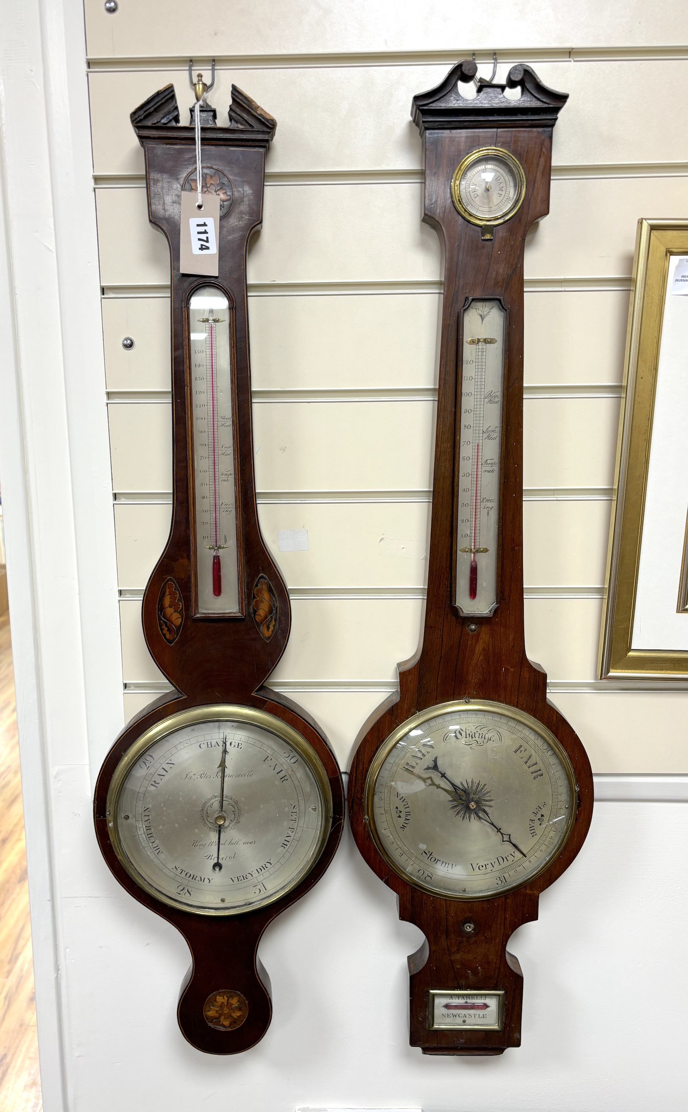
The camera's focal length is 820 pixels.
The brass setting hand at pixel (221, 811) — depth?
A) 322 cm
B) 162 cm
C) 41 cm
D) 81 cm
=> D)
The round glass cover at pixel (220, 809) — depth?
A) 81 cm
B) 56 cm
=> A)
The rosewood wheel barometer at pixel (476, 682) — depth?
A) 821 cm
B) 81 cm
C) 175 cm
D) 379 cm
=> B)
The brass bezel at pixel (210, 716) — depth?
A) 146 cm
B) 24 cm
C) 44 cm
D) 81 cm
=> D)
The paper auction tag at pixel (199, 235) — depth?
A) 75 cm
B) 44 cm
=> A)
